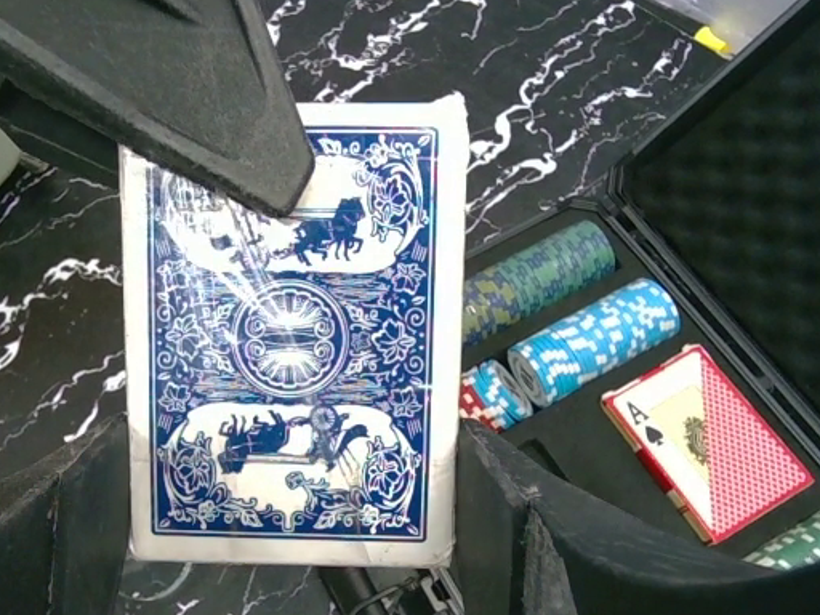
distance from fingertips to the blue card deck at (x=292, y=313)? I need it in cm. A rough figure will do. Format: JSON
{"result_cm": 3}
